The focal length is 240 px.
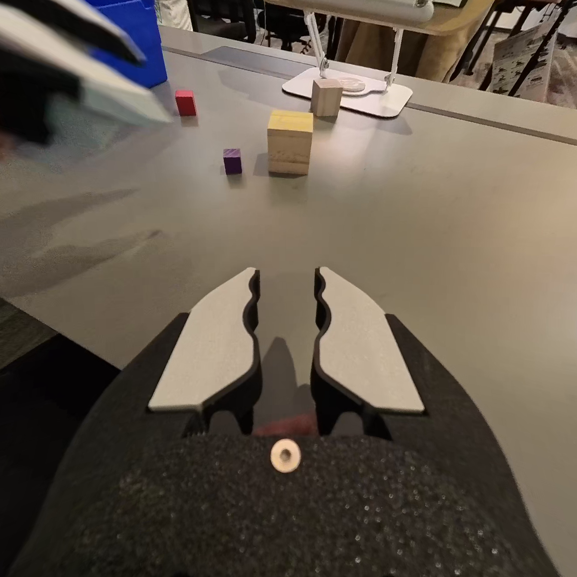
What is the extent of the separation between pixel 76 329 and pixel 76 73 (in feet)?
0.526

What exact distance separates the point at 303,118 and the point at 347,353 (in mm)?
302

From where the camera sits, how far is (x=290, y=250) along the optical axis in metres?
0.235

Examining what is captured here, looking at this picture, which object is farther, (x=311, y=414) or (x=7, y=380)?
(x=7, y=380)

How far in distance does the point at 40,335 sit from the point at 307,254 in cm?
118.9

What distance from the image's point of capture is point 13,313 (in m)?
0.956

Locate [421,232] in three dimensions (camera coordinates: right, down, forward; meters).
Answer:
(0.142, -0.059, 0.258)

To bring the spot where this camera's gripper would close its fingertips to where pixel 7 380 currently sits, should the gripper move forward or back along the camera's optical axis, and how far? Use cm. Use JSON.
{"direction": "forward", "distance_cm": 13.0}

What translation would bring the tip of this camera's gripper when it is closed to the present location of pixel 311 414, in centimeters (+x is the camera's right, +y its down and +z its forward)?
(1.6, 9.1, 1.2)

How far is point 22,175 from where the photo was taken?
279 mm

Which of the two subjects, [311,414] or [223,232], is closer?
[311,414]

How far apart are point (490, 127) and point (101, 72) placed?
0.546 metres

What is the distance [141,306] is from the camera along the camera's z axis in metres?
0.193

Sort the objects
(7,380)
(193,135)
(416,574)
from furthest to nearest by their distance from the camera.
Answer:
(193,135) > (7,380) > (416,574)

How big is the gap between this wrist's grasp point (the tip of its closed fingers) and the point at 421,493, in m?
0.112

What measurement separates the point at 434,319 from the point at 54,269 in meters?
0.325

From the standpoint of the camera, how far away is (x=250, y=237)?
242 millimetres

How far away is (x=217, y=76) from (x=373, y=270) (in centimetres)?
53.3

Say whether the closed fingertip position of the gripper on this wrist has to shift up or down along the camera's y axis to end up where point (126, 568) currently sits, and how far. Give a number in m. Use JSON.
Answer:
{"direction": "down", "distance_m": 0.052}

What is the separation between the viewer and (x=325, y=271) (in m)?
0.120

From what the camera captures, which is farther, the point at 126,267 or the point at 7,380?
the point at 7,380

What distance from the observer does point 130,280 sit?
0.207 m

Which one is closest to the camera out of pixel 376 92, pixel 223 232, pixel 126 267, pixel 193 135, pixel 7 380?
pixel 126 267

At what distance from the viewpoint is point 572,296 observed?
218mm

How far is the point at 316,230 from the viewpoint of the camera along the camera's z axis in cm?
25.2

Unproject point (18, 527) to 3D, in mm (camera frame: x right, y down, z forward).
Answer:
(-222, 197, 199)

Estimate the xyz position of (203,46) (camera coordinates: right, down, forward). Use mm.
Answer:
(-210, -599, 598)
